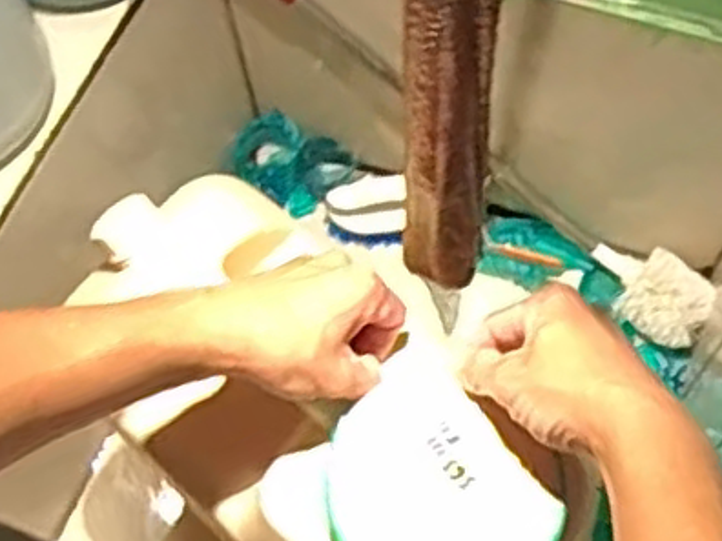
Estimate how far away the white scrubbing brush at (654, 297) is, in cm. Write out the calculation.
Edge pixels: (592, 250), (702, 331)
Real size parallel to the image plane: about 12.7 cm
Size in the image = sqrt((702 - 592)^2 + (331 - 250)^2) = 137 px
Focal length: about 1050 px
Depth = focal length * real size / size in the image = 1050 * 12.7 / 137 = 97.3 cm
